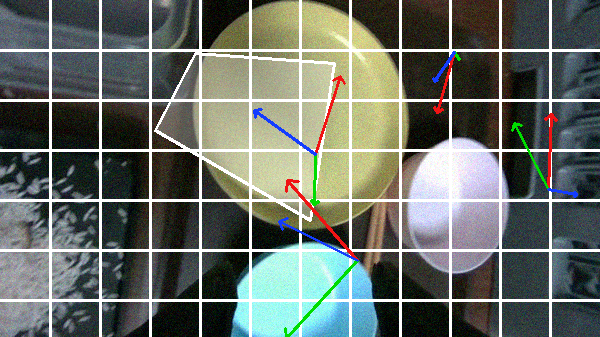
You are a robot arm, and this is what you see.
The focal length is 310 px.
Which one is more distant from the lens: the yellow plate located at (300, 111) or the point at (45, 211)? yellow plate located at (300, 111)
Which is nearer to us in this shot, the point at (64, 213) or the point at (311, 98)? point at (64, 213)
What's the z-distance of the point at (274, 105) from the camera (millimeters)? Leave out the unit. 257
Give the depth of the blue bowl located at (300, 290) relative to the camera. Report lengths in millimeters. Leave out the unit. 260
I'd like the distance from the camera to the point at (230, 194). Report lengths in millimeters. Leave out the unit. 219
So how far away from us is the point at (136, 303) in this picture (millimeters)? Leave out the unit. 219
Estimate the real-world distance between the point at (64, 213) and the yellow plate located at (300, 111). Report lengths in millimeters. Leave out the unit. 189
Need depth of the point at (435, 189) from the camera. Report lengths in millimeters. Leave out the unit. 314
